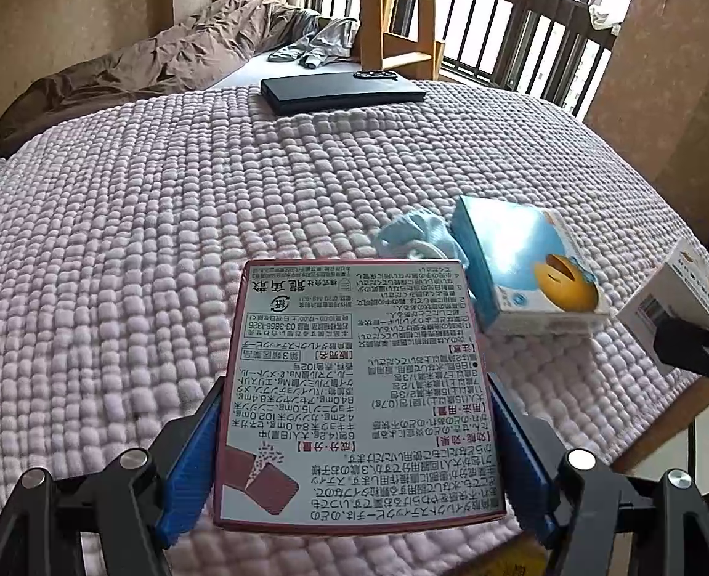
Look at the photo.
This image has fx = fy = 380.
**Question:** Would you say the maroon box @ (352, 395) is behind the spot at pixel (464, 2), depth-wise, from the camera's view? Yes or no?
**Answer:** no

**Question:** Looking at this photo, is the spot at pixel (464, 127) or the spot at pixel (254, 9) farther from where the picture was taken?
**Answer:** the spot at pixel (254, 9)

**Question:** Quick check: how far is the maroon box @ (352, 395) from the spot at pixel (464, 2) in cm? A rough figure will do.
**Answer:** 237 cm

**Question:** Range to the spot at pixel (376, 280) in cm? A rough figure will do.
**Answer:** 12 cm

